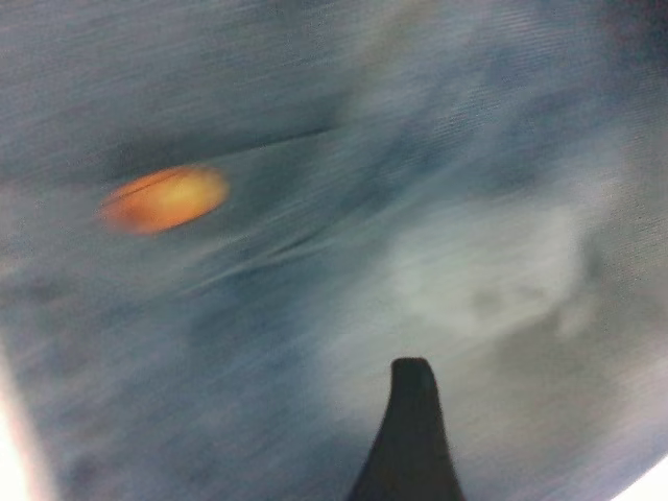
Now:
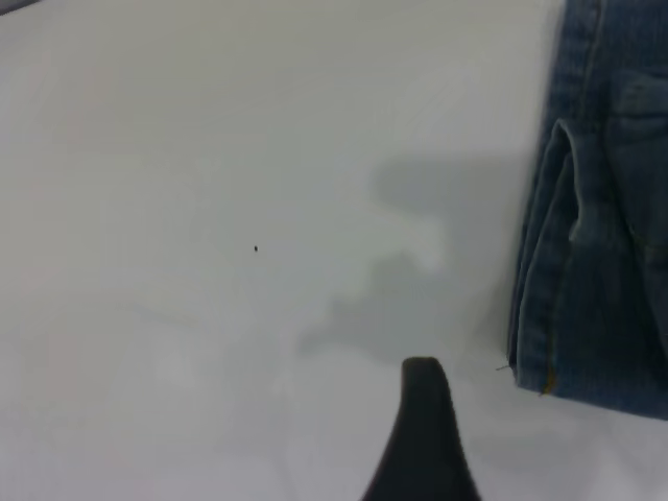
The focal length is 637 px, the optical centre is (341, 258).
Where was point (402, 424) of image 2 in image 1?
on the gripper
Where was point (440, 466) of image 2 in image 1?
on the gripper
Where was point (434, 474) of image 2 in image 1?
on the gripper
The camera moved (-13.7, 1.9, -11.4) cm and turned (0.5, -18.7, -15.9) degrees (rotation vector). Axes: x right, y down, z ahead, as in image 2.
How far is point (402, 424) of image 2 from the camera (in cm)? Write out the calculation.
Match in image 1: it moves with the camera, so can't triangulate
Depth by eye: about 9.9 cm
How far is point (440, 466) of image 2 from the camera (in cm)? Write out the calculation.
Match in image 1: it moves with the camera, so can't triangulate
Depth by eye: about 8.9 cm
